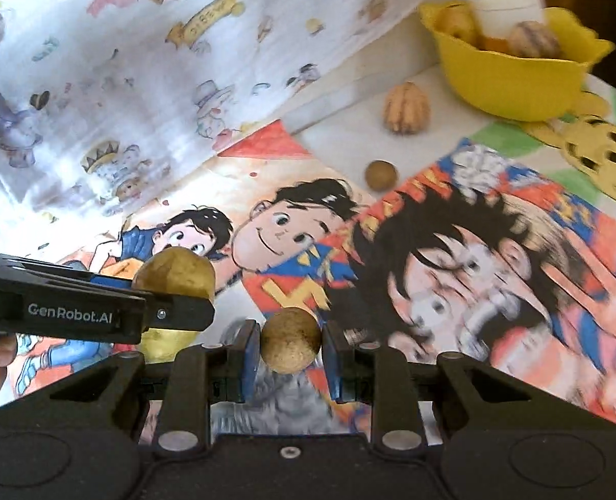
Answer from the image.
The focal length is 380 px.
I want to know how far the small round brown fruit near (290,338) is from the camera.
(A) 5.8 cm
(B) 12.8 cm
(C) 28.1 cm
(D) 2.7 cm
B

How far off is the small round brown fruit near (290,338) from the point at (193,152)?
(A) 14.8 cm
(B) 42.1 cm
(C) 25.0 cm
C

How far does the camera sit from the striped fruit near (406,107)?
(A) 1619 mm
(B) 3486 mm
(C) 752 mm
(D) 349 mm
D

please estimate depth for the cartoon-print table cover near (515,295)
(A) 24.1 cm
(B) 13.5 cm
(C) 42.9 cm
A

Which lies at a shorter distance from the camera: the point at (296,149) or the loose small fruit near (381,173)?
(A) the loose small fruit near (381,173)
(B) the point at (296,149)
A

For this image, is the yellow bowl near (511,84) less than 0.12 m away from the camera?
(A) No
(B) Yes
A

